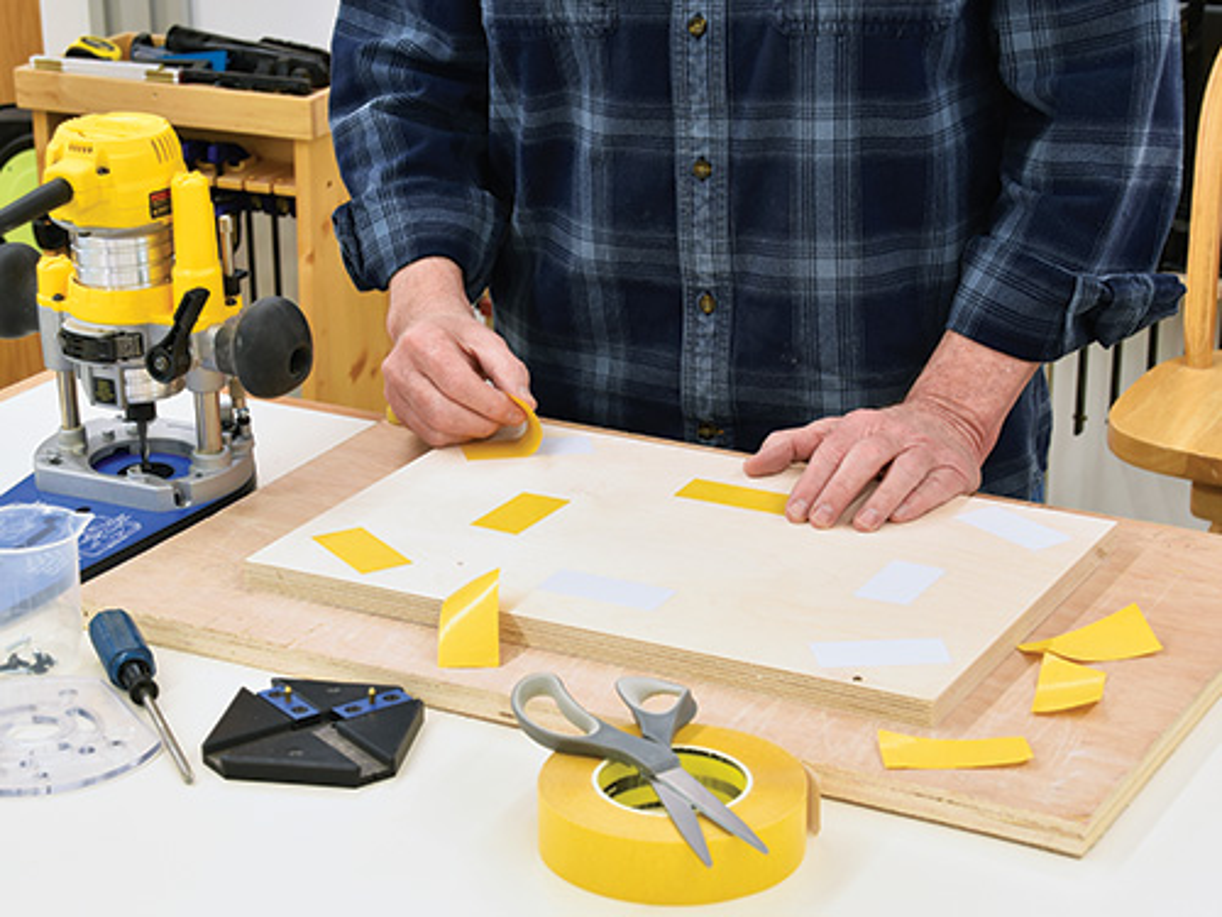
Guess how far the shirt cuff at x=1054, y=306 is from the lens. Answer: Roughly 1.65 meters
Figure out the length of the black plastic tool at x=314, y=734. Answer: Roughly 0.11 meters
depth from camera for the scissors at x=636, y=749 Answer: Roughly 1.22 meters
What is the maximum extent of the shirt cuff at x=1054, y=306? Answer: Roughly 0.15 meters
